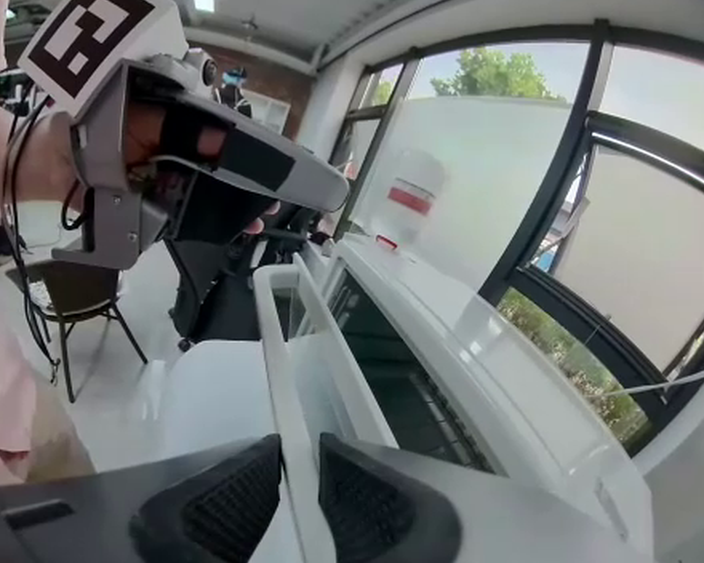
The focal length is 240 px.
Looking at pixel (485, 168) and pixel (391, 194), the one further back is pixel (485, 168).
Comparing how far pixel (253, 395) and pixel (367, 187) are from the camera, the nearer is pixel (253, 395).
In this image, the depth of pixel (352, 322) is roughly 33.6 cm.
The image puts pixel (173, 383) at a depth of 28.8 cm.
The distance between the lens and pixel (442, 216) is 158.6 cm.
Measured in 3D, the distance from pixel (391, 194) to pixel (367, 187) is 136.9 cm.
A straight line from pixel (173, 383) to pixel (253, 395) would be 13.2 cm long.
